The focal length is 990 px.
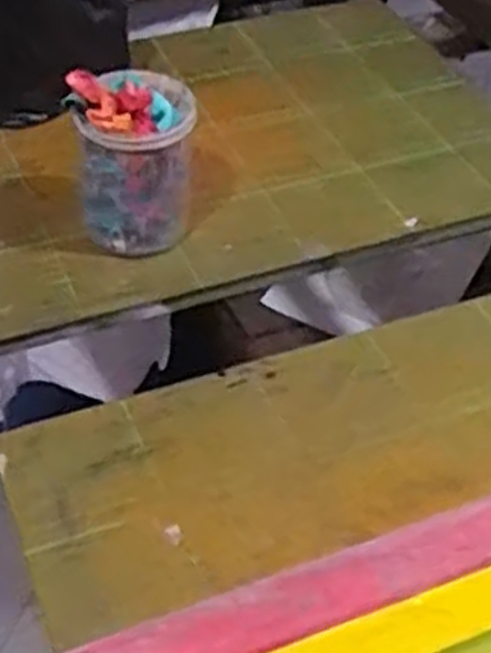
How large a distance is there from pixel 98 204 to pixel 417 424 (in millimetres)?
291

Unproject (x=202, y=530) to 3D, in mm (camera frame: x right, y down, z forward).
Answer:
(-28, 129, 640)

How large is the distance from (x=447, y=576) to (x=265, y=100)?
56.1 centimetres

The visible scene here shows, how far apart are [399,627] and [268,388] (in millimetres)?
215

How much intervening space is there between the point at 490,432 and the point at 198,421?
0.204 metres

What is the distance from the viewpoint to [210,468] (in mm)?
675

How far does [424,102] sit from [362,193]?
0.173 m

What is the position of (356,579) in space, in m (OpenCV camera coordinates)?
(0.062, 0.143, 0.584)

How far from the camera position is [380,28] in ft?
3.693

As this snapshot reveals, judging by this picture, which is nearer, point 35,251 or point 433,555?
point 433,555

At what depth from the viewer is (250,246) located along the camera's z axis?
813mm

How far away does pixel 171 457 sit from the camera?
26.77 inches

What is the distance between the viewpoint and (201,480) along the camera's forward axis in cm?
66.8

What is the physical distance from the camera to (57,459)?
2.197 feet

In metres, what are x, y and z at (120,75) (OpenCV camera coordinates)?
(-0.099, -0.201, 0.772)

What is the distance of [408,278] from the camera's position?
63.00 inches

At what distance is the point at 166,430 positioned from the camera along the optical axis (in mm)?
696

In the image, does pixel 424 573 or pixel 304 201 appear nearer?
pixel 424 573

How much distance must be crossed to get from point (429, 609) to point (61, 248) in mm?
426

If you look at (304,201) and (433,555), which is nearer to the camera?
(433,555)

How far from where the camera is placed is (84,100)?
736 millimetres
